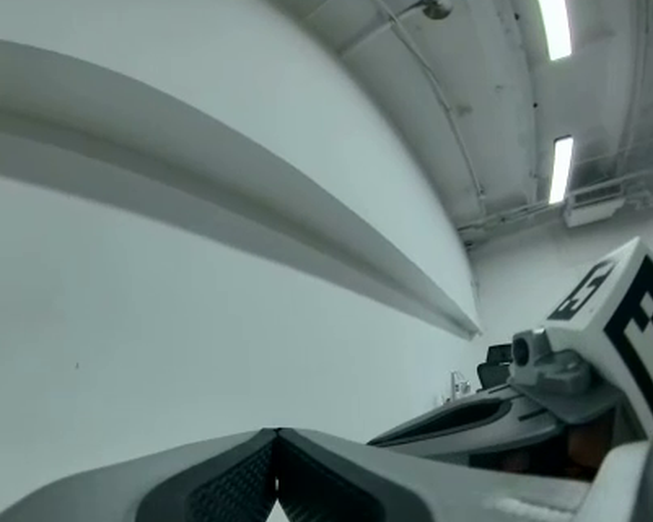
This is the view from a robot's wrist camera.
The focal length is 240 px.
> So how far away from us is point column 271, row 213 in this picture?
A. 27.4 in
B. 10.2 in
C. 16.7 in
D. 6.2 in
A
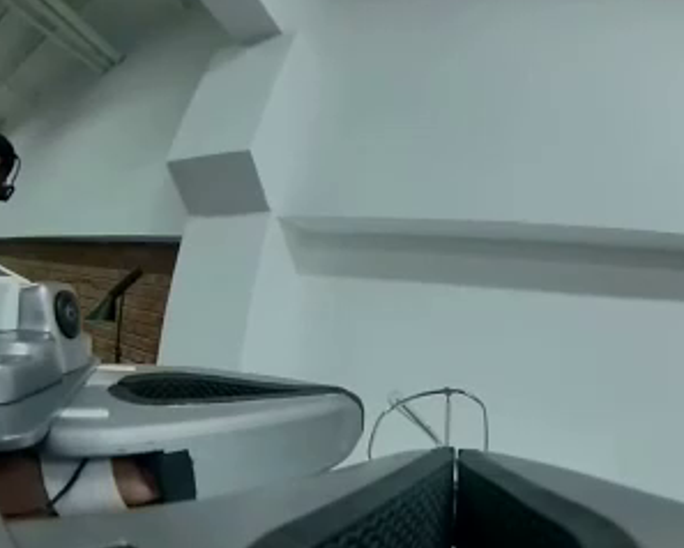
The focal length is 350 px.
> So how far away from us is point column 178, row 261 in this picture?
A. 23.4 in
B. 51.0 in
B
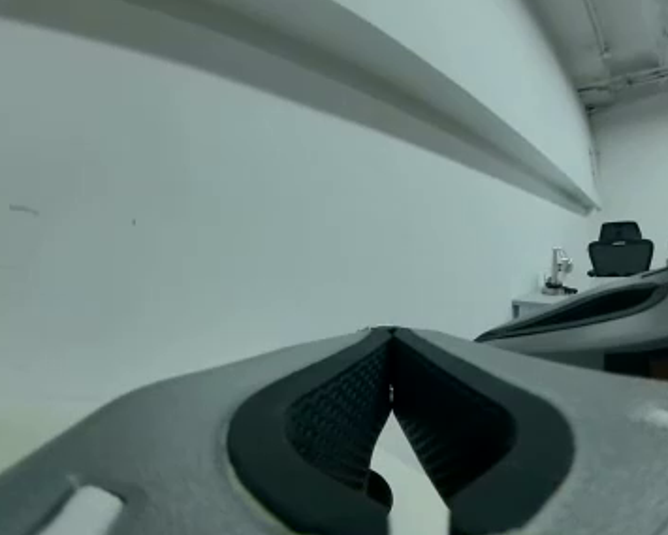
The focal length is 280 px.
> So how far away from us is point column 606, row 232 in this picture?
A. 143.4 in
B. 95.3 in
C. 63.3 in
C
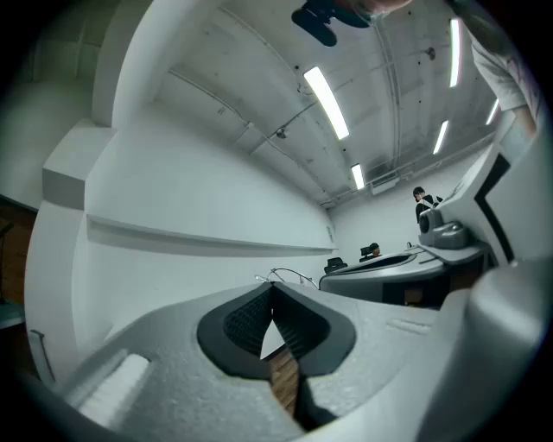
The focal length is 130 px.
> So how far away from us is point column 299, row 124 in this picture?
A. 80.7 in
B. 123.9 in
A
